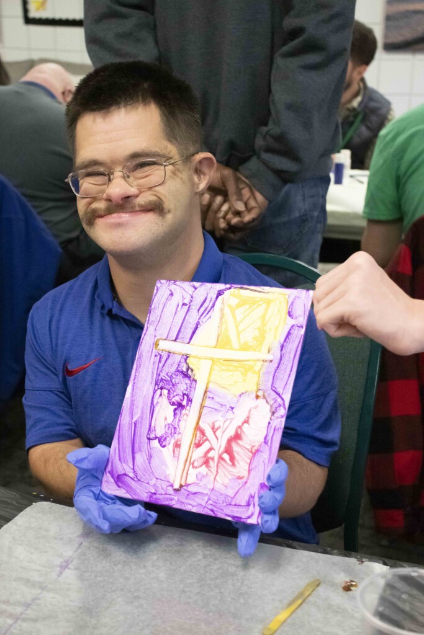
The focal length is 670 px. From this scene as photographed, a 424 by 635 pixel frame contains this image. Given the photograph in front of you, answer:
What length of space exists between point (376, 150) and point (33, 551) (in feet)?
5.18

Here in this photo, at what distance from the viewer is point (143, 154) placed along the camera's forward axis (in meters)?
1.12

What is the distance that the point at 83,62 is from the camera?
5535 millimetres

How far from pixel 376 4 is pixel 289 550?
484 cm

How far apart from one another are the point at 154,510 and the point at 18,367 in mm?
1122

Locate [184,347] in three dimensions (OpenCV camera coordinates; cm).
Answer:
(-4, 4, 90)

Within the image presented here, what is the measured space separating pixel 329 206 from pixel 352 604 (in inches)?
82.1

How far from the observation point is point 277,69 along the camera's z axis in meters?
1.53

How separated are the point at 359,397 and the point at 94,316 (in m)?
0.49

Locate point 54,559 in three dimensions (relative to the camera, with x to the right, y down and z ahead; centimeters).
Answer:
(-19, 30, 83)

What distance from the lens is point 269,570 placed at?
0.81 metres

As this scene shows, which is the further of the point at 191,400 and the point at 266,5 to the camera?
the point at 266,5

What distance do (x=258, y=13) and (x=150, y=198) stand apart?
0.70 meters

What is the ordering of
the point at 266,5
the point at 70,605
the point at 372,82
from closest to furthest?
the point at 70,605 → the point at 266,5 → the point at 372,82

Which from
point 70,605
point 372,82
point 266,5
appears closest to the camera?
point 70,605

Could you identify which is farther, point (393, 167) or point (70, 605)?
point (393, 167)

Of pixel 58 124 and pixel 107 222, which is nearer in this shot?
pixel 107 222

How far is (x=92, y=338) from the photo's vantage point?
116cm

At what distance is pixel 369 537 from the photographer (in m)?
2.11

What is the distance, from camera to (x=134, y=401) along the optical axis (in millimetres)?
894

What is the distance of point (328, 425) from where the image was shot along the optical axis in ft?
3.50

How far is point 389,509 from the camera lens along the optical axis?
1771 mm

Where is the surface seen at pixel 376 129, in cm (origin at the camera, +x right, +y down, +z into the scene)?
(98, -112, 399)
